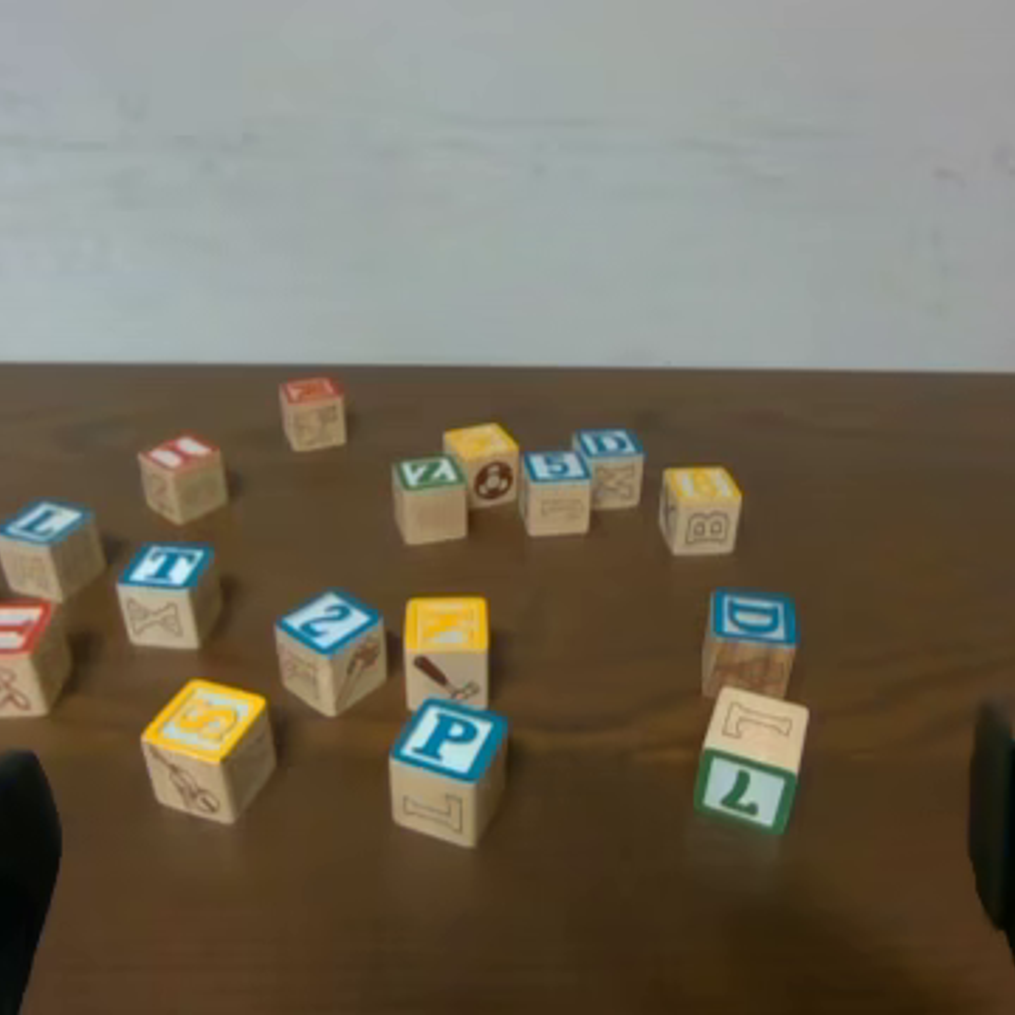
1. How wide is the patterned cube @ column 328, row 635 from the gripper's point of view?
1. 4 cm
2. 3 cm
1
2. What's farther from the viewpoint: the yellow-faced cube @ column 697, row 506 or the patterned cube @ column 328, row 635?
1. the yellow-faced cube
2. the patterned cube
1
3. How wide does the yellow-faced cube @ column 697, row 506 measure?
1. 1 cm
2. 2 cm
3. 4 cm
3
